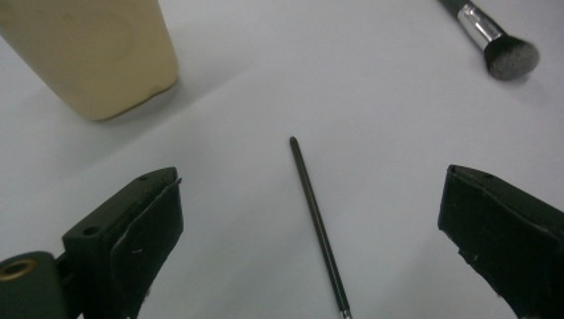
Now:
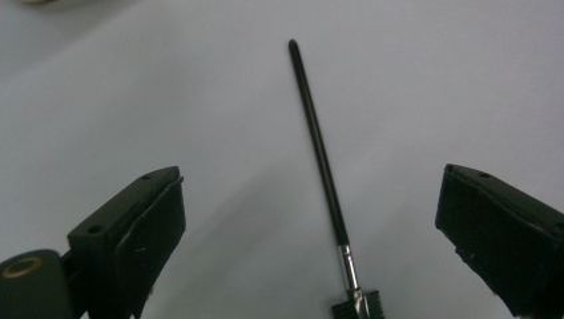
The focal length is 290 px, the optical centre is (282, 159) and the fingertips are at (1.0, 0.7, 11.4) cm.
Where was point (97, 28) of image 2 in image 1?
[143, 134]
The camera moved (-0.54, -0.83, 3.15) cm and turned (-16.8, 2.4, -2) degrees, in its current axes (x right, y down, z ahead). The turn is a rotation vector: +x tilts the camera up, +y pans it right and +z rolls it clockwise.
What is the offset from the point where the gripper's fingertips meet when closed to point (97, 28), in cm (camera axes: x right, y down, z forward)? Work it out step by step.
Same point in image 1: (143, 134)
Lens distortion: small
With the camera's turn undone = (143, 134) rotated by (16.8, -2.4, 2) degrees = (119, 36)
Shift in x = 119 − 97 = 22 px
Pixels from centre = 119 − 282 = -163 px
Depth = (focal length × move right − pixels from centre × move ahead) ÷ shift = (290 × (-0.54) − (-163) × 3.15) ÷ 22 = (-156.6 − (-513.45)) ÷ 22 = 356.85 ÷ 22 = 16.2 cm
Right of the camera ≈ -10.5 cm
Down from the camera ≈ -7.4 cm
From the fingertips = (right, down, depth) − fingertips = (-10.5, -7.4, 16.2) − (1.0, 0.7, 11.4) = (-11.5, -8.1, 4.8) cm
Between the fingers? no
